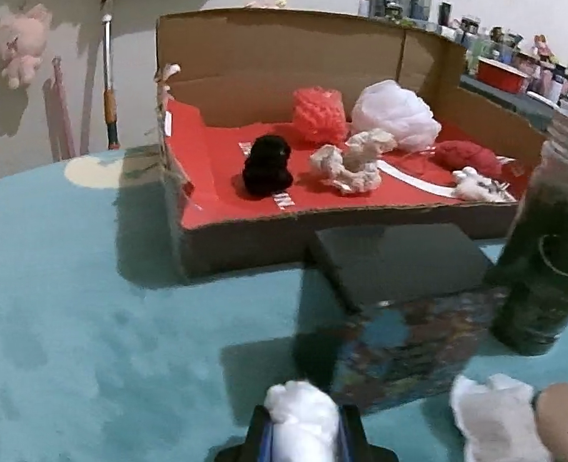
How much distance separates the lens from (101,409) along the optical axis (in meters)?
0.13

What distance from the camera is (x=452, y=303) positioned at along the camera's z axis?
11.3 cm

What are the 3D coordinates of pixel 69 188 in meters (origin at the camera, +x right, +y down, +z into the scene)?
(-0.191, -0.048, 0.306)

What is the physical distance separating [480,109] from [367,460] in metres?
0.44

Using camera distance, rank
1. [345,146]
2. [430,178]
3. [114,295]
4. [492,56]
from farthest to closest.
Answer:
[492,56], [345,146], [430,178], [114,295]

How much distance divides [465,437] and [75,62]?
50.71 inches

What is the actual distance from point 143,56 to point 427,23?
984 millimetres

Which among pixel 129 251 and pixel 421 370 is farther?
pixel 129 251

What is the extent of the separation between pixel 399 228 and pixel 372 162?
15.8 cm

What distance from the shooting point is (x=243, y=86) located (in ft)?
1.31

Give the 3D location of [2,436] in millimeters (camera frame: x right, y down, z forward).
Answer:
(-125, 78, 115)

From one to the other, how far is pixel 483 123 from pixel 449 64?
0.322 ft

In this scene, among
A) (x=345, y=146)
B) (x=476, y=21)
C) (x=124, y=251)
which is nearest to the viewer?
(x=124, y=251)

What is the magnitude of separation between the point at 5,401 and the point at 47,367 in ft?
0.09

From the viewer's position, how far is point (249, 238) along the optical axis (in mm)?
196

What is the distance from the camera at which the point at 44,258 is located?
8.64 inches

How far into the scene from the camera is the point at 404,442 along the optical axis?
0.13 metres

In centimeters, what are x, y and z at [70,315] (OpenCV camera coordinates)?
(-11.5, 3.9, 17.9)

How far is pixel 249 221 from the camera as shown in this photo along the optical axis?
18.7 centimetres

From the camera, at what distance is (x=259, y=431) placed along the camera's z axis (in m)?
0.09

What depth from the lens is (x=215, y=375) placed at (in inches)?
6.06

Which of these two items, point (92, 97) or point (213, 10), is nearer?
point (213, 10)

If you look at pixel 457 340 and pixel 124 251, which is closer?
pixel 457 340
